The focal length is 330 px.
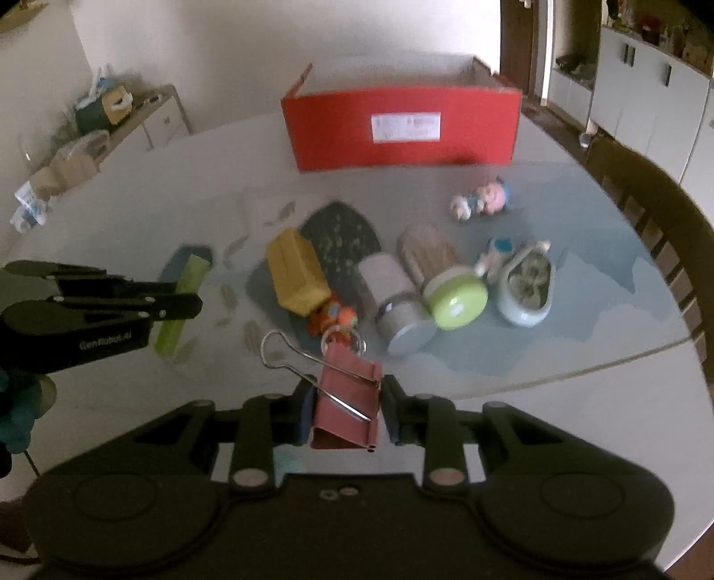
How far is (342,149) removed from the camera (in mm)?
374

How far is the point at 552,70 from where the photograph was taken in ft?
6.178

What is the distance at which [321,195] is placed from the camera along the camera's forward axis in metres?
0.369

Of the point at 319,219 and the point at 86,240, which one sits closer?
the point at 319,219

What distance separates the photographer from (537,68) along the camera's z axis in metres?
2.007

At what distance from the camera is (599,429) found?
0.571 feet

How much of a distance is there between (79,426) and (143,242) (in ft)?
0.830

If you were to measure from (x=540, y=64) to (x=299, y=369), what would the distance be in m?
3.198

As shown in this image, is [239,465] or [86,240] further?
[86,240]

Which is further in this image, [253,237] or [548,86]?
[548,86]

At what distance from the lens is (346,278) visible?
0.287m

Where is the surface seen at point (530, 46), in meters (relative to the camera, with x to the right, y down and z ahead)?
(1.565, -2.219, 1.886)

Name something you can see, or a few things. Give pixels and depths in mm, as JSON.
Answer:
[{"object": "metal-lidded jar", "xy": [397, 308], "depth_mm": 215}, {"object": "pink binder clip", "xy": [353, 388], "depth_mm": 135}, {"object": "yellow carton", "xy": [297, 277], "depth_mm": 245}, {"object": "green-lidded jar", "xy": [455, 299], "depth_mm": 212}, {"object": "red box", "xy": [402, 130], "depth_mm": 345}, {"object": "pink figurine", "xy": [484, 199], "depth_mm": 296}]

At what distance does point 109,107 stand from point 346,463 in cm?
120.2

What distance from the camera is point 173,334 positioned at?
218mm

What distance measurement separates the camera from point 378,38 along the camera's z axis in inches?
35.69

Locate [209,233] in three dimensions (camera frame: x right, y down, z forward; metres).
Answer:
(-0.163, -0.082, 0.360)

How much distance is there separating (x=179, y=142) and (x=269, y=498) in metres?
0.749
